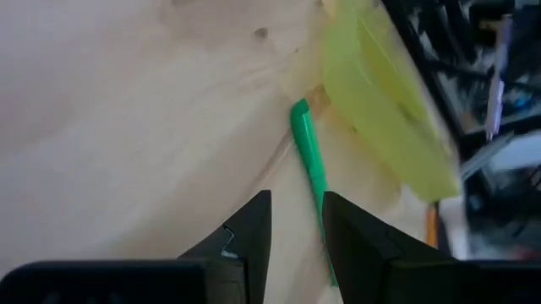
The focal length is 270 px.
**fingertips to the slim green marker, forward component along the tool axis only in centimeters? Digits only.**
10.1

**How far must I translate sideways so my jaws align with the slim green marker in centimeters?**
right 1.2

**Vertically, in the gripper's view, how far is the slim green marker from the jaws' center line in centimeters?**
up 0.3

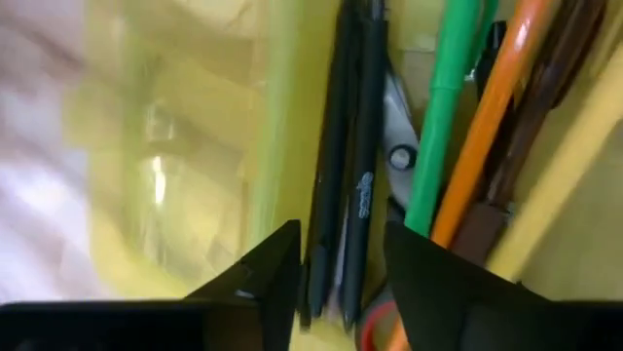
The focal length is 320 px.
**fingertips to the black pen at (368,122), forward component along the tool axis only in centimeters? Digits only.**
3.0

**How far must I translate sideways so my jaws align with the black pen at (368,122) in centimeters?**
right 1.2

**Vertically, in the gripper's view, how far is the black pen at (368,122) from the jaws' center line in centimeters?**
up 3.3

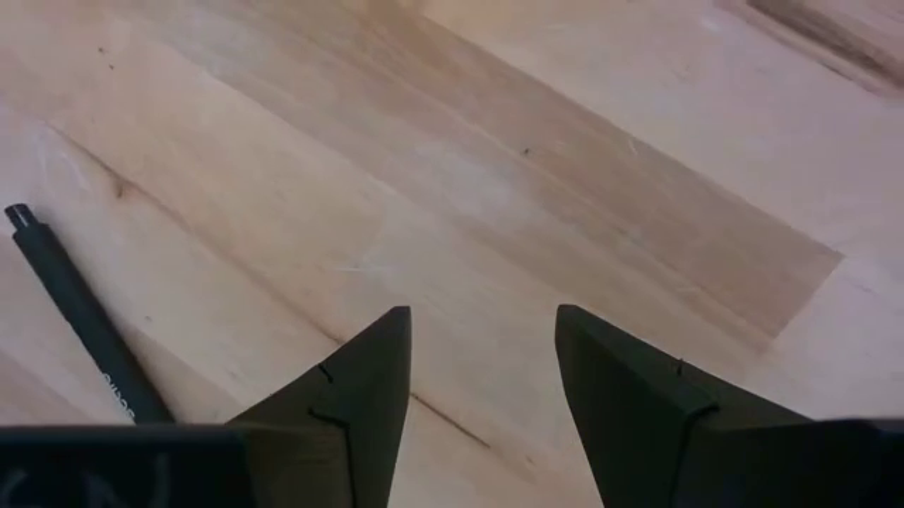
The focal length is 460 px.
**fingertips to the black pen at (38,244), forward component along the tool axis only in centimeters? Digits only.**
4.8

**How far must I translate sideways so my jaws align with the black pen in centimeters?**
left 14.9

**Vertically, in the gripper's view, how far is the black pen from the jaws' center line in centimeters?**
up 0.5

